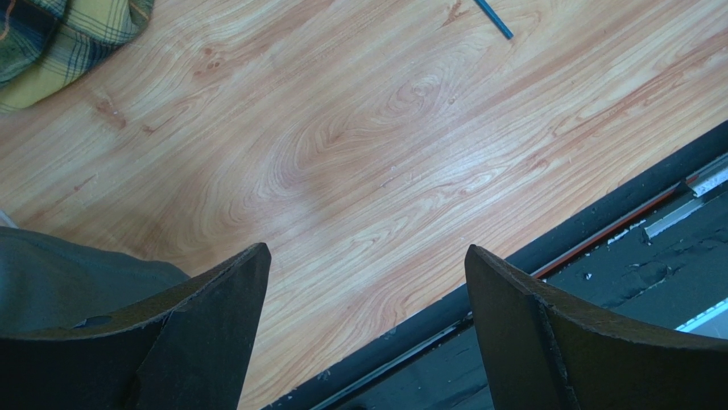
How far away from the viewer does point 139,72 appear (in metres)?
0.284

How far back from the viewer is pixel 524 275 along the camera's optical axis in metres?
0.110

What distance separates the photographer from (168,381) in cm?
7.5

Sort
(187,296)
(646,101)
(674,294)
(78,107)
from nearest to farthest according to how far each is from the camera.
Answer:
(187,296) → (78,107) → (646,101) → (674,294)

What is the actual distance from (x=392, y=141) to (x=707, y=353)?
0.902 feet

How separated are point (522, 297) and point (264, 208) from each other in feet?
0.828

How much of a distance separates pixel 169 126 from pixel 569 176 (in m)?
0.340

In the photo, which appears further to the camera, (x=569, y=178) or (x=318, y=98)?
(x=569, y=178)

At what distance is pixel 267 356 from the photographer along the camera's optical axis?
337 mm

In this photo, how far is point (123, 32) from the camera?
260 millimetres

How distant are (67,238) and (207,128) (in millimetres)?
150

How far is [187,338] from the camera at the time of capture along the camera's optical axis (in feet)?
0.270

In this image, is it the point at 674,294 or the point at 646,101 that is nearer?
the point at 646,101

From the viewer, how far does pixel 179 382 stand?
0.258 ft

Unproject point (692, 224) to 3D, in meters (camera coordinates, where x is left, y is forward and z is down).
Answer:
(-0.300, 0.339, 0.015)

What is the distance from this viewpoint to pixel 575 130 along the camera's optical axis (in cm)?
31.7

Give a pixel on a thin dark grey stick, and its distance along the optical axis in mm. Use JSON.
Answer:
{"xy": [495, 17], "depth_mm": 293}

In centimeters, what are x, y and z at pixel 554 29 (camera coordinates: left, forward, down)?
(-15.2, 29.9, -14.6)
